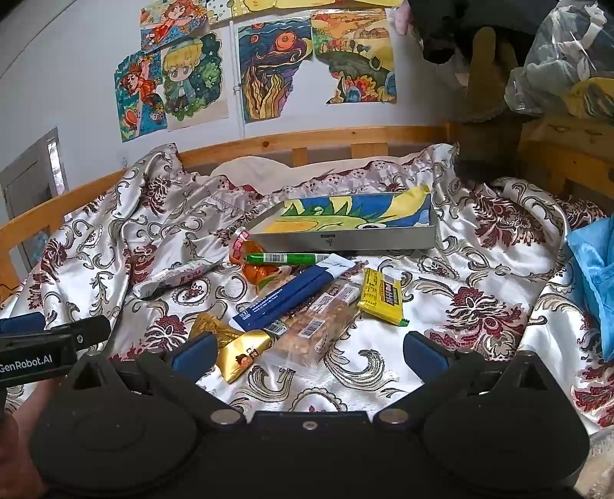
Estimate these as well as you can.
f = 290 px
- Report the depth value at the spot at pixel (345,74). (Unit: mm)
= 787
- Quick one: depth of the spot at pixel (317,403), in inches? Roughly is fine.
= 9
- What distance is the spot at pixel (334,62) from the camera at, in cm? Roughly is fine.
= 77
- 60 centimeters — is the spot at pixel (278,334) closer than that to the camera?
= yes
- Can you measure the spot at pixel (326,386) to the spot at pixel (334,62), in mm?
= 941
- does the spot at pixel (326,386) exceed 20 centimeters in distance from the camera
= yes
